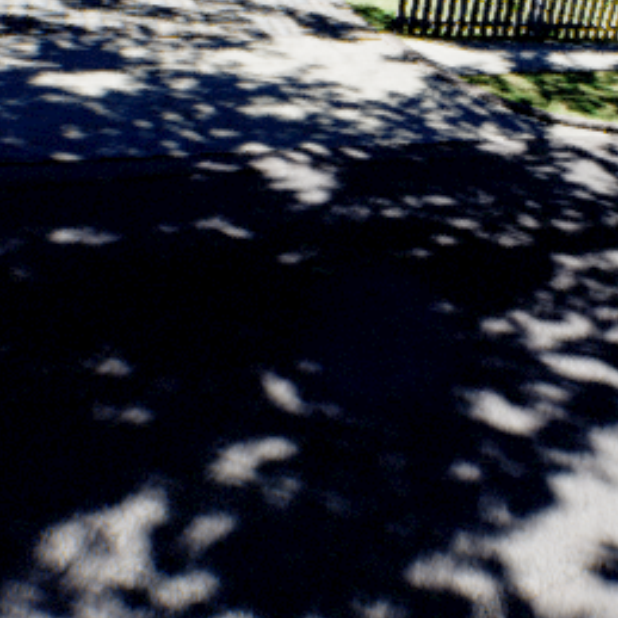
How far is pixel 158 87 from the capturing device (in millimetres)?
8159

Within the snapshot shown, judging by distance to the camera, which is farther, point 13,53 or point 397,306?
point 13,53

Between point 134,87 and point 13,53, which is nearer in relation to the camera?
point 134,87

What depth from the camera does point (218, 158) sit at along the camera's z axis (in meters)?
7.09

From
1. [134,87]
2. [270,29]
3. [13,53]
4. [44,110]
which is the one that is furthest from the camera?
[270,29]

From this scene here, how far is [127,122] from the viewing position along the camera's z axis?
7483mm

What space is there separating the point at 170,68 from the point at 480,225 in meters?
4.21

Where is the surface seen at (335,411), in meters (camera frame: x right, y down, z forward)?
(0.19, 0.57, 4.74)

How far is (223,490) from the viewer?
431cm

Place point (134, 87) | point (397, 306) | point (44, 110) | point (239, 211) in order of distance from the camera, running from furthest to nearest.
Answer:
point (134, 87)
point (44, 110)
point (239, 211)
point (397, 306)

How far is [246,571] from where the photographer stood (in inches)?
156

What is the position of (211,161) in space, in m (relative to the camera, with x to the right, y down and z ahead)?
(-0.84, -1.36, 7.05)

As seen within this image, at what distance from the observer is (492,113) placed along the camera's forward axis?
331 inches

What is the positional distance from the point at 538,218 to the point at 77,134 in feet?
13.7

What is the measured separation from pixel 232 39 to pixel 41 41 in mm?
2133

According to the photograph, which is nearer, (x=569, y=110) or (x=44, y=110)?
(x=44, y=110)

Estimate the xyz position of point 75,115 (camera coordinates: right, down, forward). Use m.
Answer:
(-2.11, -1.84, 7.49)

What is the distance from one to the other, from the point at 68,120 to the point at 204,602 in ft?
16.3

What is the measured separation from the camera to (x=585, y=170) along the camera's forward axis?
7458mm

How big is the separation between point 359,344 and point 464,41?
22.2ft

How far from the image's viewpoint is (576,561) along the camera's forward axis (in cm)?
398

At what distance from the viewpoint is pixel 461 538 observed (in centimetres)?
409

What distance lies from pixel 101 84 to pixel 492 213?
167 inches
